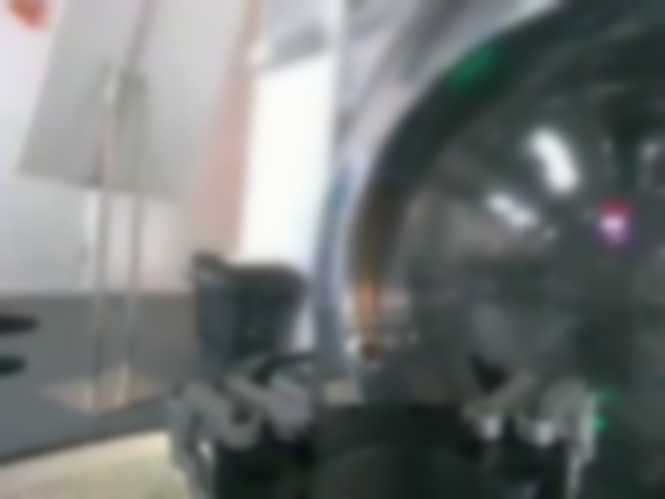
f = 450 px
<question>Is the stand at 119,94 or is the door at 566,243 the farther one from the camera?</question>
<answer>I think the stand.</answer>
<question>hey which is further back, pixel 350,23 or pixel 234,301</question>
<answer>Pixel 234,301, I'd say.</answer>
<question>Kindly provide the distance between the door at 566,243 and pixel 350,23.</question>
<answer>0.37m or so.</answer>
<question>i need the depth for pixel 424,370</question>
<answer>Somewhere near 0.48m.</answer>
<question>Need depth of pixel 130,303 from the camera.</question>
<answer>Around 1.57m.</answer>
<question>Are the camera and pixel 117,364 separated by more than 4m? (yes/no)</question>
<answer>No.</answer>
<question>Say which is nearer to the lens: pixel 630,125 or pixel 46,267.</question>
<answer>Pixel 630,125 is the nearer one.</answer>
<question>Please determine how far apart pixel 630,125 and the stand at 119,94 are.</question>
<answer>That's roughly 1.46m.</answer>
